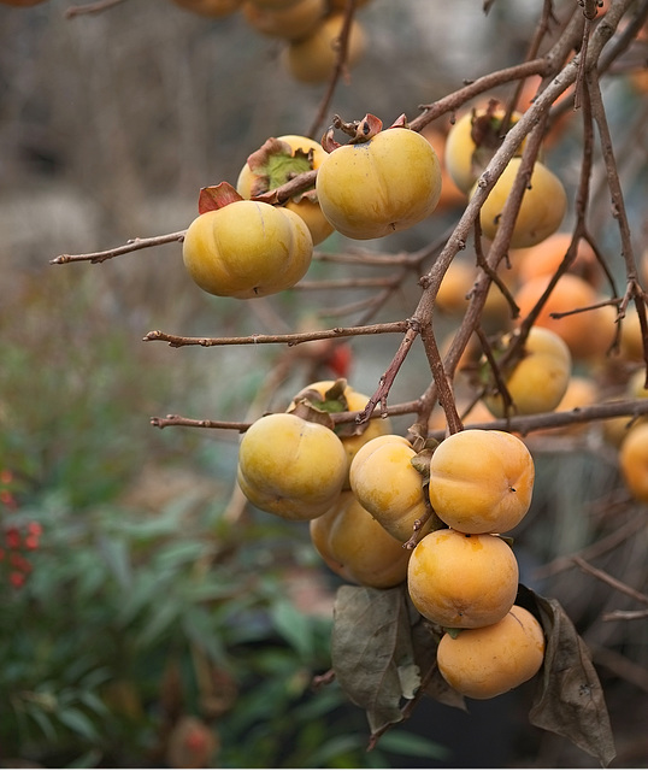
- Test: the ripe persimmon at (463, 578) width greater than 5 centimeters?
- Yes.
- Test: the persimmon calyx at (277, 165) width greater than 2 centimeters?
- Yes.
- how long is the thing, the persimmon fruit at (493, 655)
Report lengths in centimetres.
- Approximately 6.3 centimeters.
- Please work out how wide the thin twig at (274, 337) is. Report lengths in centimetres.
- Approximately 0.4 centimeters.
- Is the ripe persimmon at (463, 578) or is the persimmon calyx at (277, 165) the farther one from the camera?
- The persimmon calyx.
